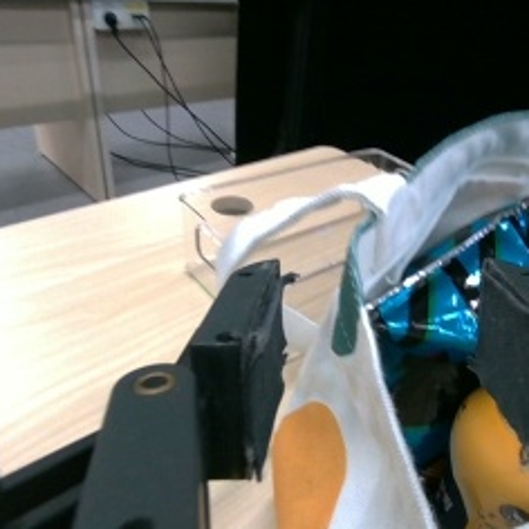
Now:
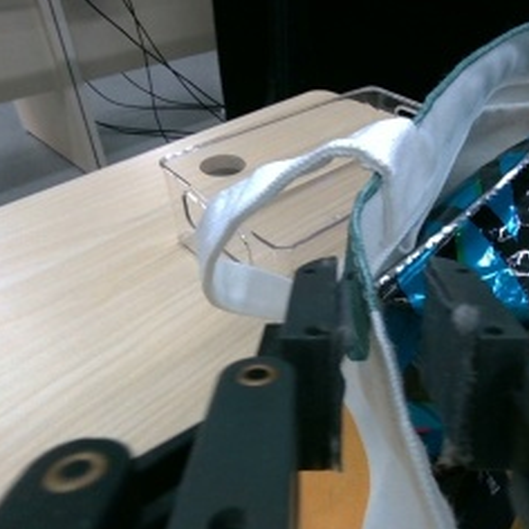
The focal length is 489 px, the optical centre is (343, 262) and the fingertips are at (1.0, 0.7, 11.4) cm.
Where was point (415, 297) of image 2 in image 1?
[392, 325]
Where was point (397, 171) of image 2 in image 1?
[389, 214]
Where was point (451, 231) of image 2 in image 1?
[426, 276]
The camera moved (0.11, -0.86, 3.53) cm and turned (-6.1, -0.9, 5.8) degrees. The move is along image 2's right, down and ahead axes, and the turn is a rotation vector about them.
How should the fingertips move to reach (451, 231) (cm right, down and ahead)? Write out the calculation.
Same point in image 1: (426, 276)
Lens distortion: small
With the camera's turn undone = (426, 276) rotated by (6.1, 0.9, -5.8) degrees = (433, 215)
Disparity in x = 433 - 451 = -18 px
Pixels from centre = 433 - 343 = 90 px
Depth = (focal length * move right - pixels from centre * move ahead) / disparity = (489 * 0.11 - 90 * 3.53) / (-18) = (53.79 - 317.7) / (-18) = -263.91 / (-18) = 14.7 cm
Right of the camera = (x - centre x) * depth / focal length = (451 - 343) * 14.7 / 489 = 3.2 cm
Down from the camera = (y - centre y) * depth / focal length = (231 - 262) * 14.7 / 489 = -0.9 cm
Offset = (right, down, depth) - fingertips = (3.2, -0.9, 14.7) - (1.0, 0.7, 11.4) = (2.2, -1.6, 3.3) cm
Between the fingers? no
